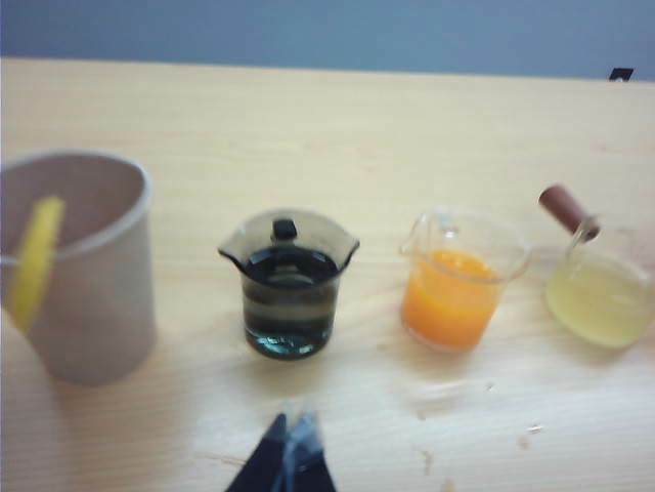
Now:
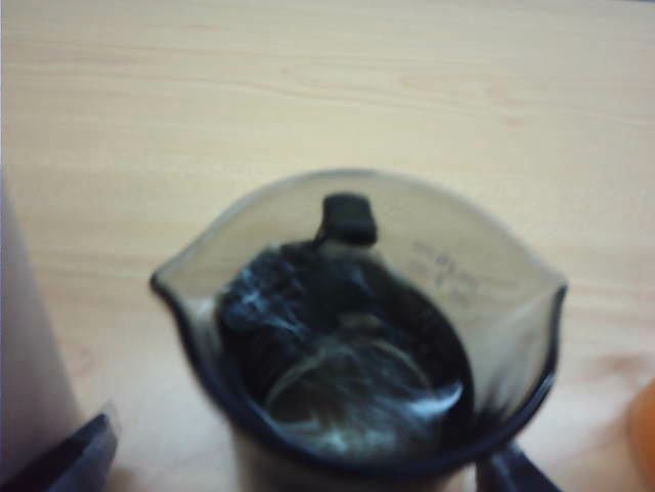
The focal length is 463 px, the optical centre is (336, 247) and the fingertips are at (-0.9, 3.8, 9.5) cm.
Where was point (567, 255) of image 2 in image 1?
[386, 239]
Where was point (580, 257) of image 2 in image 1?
[394, 240]
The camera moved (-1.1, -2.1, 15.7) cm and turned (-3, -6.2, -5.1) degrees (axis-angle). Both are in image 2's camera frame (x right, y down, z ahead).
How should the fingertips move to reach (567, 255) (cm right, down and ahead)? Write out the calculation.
In image 1: (386, 239)
Lens distortion: small
Corrected for the turn = (386, 239) rotated by (3, 6.2, 5.1) degrees = (439, 221)
Disparity in x = 439 - 567 = -128 px
Pixels from centre = 439 - 336 = 103 px
Depth = (focal length × move right - pixels from centre × move ahead) / disparity = (463 × (-1.1) - 103 × 15.7) / (-128) = (-509.3 - 1617.1) / (-128) = -2126.4 / (-128) = 16.6 cm
Right of the camera = (x - centre x) × depth / focal length = (567 - 336) × 16.6 / 463 = 8.3 cm
Down from the camera = (y - centre y) × depth / focal length = (255 - 247) × 16.6 / 463 = 0.3 cm
Offset = (right, down, depth) - fingertips = (8.3, 0.3, 16.6) - (-0.9, 3.8, 9.5) = (9.2, -3.5, 7.1) cm
Between the fingers? no
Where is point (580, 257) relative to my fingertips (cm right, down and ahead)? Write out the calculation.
In image 1: (394, 240)
Lens distortion: small
Corrected for the turn = (394, 240) rotated by (3, 6.2, 5.1) degrees = (447, 223)
Disparity in x = 447 - 580 = -133 px
Pixels from centre = 447 - 336 = 111 px
Depth = (focal length × move right - pixels from centre × move ahead) / disparity = (463 × (-1.1) - 111 × 15.7) / (-133) = (-509.3 - 1742.7) / (-133) = -2252 / (-133) = 16.9 cm
Right of the camera = (x - centre x) × depth / focal length = (580 - 336) × 16.9 / 463 = 8.9 cm
Down from the camera = (y - centre y) × depth / focal length = (257 - 247) × 16.9 / 463 = 0.4 cm
Offset = (right, down, depth) - fingertips = (8.9, 0.4, 16.9) - (-0.9, 3.8, 9.5) = (9.8, -3.4, 7.4) cm
Between the fingers? no
